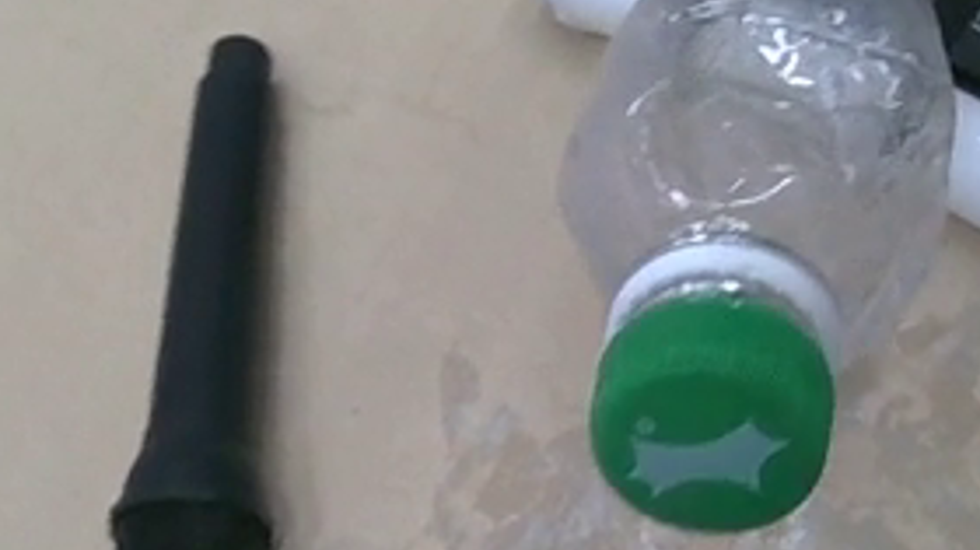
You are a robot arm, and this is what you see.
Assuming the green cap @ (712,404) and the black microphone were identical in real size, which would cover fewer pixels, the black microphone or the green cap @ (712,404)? The black microphone.
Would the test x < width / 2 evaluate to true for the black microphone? Yes.
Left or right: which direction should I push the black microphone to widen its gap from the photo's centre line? Left.
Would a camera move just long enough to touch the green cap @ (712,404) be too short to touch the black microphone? Yes.
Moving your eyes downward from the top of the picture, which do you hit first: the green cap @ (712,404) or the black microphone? The green cap.
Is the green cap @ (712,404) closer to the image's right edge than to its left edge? Yes.
